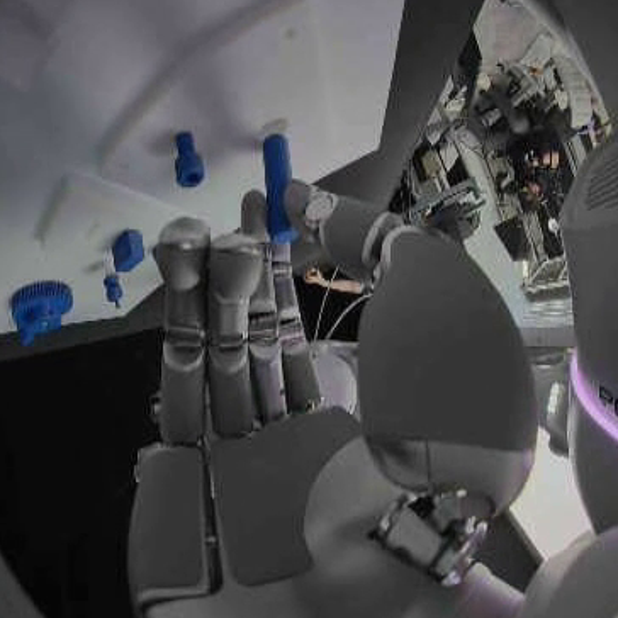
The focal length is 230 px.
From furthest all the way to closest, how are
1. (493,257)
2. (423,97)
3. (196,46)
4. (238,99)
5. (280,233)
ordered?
(493,257)
(423,97)
(280,233)
(238,99)
(196,46)

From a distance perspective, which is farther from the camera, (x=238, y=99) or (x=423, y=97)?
(x=423, y=97)

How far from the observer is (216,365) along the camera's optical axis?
85 millimetres

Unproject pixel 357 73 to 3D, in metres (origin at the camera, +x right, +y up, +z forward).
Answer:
(0.027, 0.109, 0.102)

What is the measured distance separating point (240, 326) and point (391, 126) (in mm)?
195

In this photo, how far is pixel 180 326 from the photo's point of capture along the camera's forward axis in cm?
7.7

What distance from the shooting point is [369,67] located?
99 millimetres

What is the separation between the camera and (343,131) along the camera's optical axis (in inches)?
6.08

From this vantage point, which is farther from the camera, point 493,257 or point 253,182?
point 493,257

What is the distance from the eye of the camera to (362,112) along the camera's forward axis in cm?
14.0

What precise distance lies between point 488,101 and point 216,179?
310.4cm

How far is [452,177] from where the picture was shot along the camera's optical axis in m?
1.330

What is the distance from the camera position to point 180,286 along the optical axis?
7.5cm

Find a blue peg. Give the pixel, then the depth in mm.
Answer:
(277, 184), 116 mm

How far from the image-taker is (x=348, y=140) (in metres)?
0.169

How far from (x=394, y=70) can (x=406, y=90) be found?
1.21 inches

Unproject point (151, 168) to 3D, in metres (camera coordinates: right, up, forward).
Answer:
(-0.084, 0.056, 0.095)
